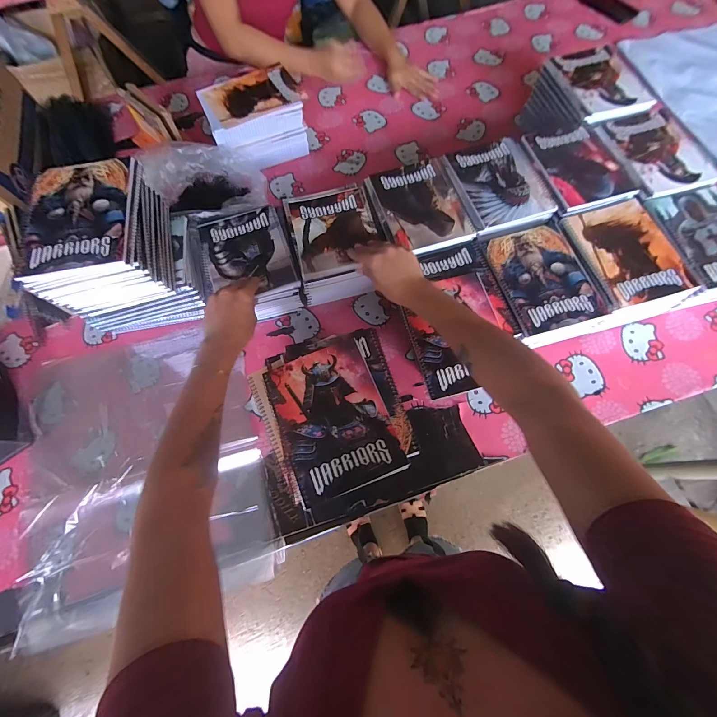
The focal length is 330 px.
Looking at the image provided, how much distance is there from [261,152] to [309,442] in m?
0.696

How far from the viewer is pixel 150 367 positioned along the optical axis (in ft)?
2.145

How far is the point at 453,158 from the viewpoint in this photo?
67.3cm

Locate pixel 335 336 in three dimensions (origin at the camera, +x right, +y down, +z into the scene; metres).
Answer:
(-0.036, -0.035, 0.517)

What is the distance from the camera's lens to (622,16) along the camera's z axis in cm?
106.5

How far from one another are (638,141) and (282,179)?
0.767 metres

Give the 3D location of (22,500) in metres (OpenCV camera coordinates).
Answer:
(-0.575, 0.244, 0.566)

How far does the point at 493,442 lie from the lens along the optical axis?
588 millimetres

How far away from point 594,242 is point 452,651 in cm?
66.3

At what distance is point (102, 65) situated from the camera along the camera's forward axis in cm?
180.1

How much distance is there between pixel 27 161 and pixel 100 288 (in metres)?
0.630

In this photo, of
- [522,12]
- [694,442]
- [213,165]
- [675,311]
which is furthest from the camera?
[694,442]

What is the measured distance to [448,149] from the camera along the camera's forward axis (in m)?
0.836

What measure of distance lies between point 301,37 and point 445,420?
2.470 m

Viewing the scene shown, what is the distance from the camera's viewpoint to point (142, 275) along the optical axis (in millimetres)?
499

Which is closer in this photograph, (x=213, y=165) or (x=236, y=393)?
(x=236, y=393)

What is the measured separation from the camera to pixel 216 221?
0.637 m

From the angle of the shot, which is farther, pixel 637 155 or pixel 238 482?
pixel 637 155

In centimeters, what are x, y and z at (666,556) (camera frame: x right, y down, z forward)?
(18.8, 12.1, 20.2)

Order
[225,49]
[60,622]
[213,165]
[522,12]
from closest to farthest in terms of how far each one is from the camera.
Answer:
[60,622] → [213,165] → [225,49] → [522,12]

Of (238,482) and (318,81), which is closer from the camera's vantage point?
(238,482)

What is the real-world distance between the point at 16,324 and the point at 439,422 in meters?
0.892

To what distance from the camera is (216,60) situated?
1029 millimetres
